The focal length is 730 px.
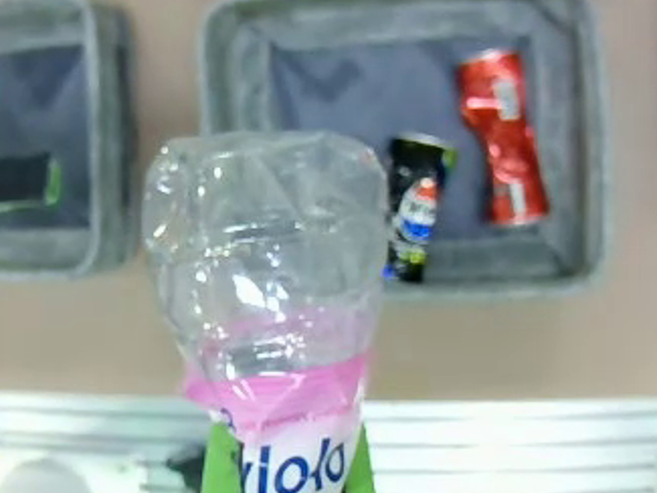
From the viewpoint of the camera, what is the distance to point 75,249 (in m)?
0.601

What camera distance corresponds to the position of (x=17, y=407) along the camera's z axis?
0.804m

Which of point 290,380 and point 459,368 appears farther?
point 459,368

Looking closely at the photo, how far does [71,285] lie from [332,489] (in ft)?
1.812

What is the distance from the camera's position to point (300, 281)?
0.117m

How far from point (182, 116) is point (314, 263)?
0.507 meters

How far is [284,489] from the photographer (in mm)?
121

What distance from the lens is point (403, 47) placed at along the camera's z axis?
0.568 metres

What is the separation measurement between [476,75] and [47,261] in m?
0.378

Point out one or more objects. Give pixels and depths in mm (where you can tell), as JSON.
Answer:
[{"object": "pink label", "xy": [286, 388], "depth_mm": 120}, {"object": "small clear bottle", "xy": [265, 267]}]

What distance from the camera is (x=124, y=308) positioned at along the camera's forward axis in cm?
62.5

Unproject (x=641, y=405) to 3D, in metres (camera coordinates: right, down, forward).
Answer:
(0.335, 0.161, 0.728)

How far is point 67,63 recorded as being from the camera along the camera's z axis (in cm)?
59.5

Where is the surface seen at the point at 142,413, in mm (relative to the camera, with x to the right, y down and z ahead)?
(-203, 184, 785)

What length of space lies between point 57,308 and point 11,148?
0.150 m

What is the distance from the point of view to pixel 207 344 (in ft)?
0.394

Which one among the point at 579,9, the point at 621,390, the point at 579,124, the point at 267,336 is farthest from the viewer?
the point at 621,390

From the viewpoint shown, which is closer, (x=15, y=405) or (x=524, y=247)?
(x=524, y=247)
